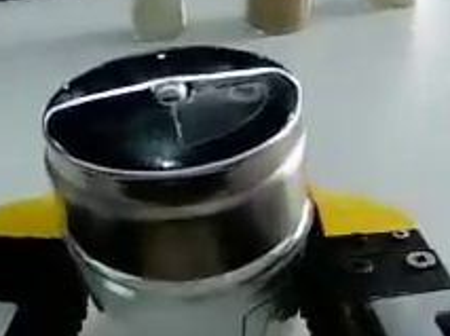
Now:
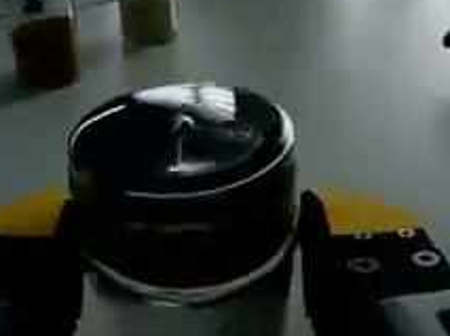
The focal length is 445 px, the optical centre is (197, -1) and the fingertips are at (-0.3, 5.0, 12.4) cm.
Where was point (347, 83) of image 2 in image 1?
out of view
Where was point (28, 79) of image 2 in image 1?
[252, 21]
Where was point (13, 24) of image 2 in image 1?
out of view
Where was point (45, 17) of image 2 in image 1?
out of view
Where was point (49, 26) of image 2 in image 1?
out of view
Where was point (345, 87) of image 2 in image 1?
out of view
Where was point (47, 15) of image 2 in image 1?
out of view
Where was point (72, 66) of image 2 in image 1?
[297, 15]
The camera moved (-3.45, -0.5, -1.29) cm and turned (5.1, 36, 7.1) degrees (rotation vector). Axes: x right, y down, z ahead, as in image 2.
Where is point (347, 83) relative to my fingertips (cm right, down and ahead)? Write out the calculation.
Match in image 1: out of view, so can't triangulate
Depth ~ 30.6 cm
Right of the camera ~ 10.9 cm
Down from the camera ~ 6.1 cm
From the fingertips = (right, down, depth) - fingertips = (10.9, 6.1, 30.6) - (-0.3, 5.0, 12.4) = (11.2, 1.1, 18.2) cm
Would closing now pinch that exact spot? no
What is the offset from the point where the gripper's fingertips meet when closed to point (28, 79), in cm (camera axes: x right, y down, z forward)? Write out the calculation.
Match in image 1: (252, 21)
Lens distortion: too large to triangulate
Depth ~ 31.2 cm
Right of the camera ~ -12.7 cm
Down from the camera ~ 6.0 cm
From the fingertips = (right, down, depth) - fingertips = (-12.7, 6.0, 31.2) - (-0.3, 5.0, 12.4) = (-12.4, 1.0, 18.8) cm
Would closing now pinch that exact spot? no
